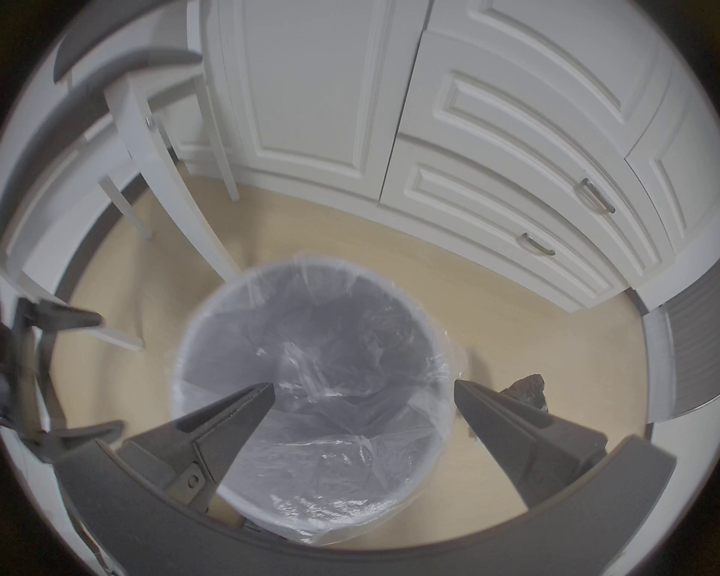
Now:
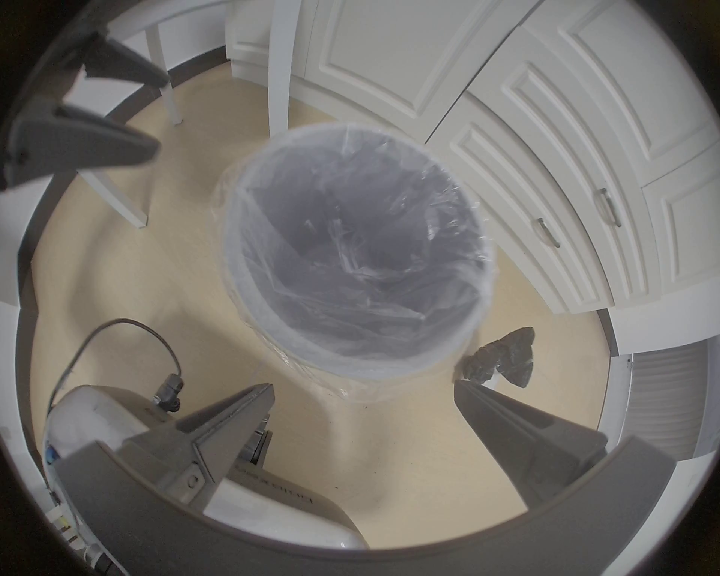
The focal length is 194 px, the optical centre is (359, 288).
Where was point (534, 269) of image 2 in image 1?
[536, 281]
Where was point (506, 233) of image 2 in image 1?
[494, 257]
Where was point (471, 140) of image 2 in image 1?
[424, 180]
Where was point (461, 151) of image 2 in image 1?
[417, 194]
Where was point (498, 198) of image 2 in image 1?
[473, 228]
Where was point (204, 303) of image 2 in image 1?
hidden
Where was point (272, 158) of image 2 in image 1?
[194, 345]
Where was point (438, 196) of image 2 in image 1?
[372, 315]
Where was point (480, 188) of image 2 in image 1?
[451, 224]
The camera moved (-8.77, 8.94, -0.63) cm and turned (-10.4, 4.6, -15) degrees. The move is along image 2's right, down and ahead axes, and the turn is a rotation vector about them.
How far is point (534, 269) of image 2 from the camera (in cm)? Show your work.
In image 1: (536, 281)
Lens distortion: too large to triangulate
Estimated depth ≈ 50.6 cm
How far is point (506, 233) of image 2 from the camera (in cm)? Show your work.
In image 1: (494, 257)
Lens distortion: too large to triangulate
Estimated depth ≈ 48.5 cm
